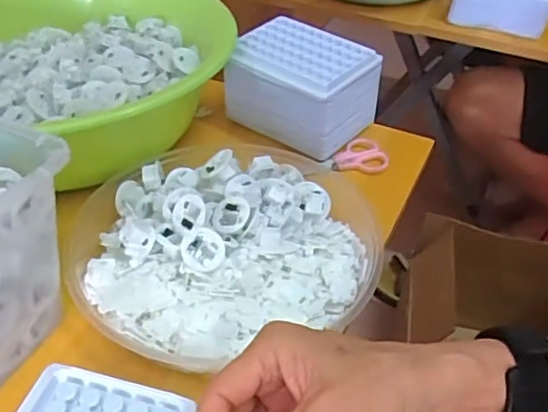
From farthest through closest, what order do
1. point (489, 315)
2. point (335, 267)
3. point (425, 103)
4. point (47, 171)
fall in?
point (425, 103)
point (489, 315)
point (335, 267)
point (47, 171)

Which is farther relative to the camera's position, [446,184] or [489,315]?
[446,184]

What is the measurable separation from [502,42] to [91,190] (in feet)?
1.95

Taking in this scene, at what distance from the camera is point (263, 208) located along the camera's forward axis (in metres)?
0.48

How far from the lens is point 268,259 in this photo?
444 mm

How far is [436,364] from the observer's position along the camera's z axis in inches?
10.95

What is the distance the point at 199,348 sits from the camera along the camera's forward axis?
0.38m

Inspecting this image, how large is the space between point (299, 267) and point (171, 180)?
0.13 metres

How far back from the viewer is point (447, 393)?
11.01 inches

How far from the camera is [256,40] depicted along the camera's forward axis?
0.58 meters

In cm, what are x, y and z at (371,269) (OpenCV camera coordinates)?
(7.3, 4.8, 43.7)

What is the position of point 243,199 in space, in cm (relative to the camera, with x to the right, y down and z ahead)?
(-2.5, -0.5, 46.9)

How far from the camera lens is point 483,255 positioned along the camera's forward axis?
2.918 feet

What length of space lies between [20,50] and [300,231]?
0.36 m

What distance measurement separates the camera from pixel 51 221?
1.237ft

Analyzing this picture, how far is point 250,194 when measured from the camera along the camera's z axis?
0.47m

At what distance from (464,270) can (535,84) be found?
315mm

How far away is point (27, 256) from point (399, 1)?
0.71 m

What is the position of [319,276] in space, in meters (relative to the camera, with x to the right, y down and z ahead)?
(0.035, 0.054, 0.446)

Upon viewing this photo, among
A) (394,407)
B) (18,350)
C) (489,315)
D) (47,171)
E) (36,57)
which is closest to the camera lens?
(394,407)

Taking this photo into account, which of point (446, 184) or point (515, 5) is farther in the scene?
point (446, 184)

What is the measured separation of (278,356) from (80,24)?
0.54 meters
